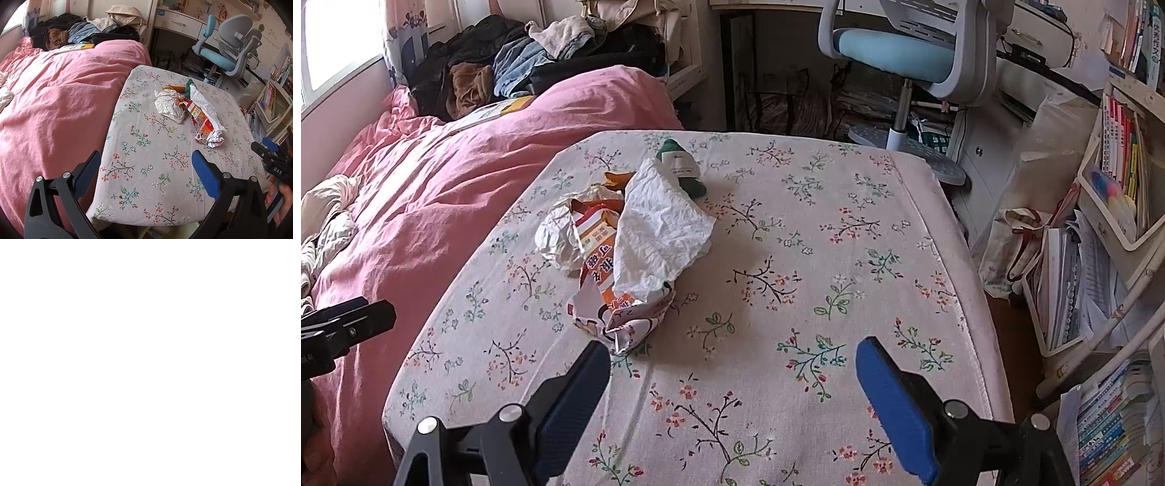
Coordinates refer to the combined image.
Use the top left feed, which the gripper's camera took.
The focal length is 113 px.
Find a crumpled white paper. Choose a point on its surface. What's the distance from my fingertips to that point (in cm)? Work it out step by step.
Where the fingertips would meet: pixel (145, 149), depth: about 13.1 cm
Crumpled white paper: pixel (169, 107), depth: about 26.8 cm
Forward = object depth - fingertip depth = 26.8 - 13.1 = 13.7 cm
Right of the fingertips: about 5.7 cm
Down from the fingertips: about -6.4 cm
Straight-line distance = sqrt(forward^2 + right^2 + down^2) = sqrt(13.7^2 + 5.7^2 + (-6.4)^2) = 16.2 cm
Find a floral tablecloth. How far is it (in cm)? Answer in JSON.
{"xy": [146, 156], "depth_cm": 19.6}
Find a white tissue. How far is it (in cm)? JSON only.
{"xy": [203, 105], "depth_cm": 28.3}
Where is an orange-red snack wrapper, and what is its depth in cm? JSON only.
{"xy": [200, 122], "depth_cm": 24.6}
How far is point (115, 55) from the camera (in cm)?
38.0
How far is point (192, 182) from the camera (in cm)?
17.4
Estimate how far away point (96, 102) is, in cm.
24.1
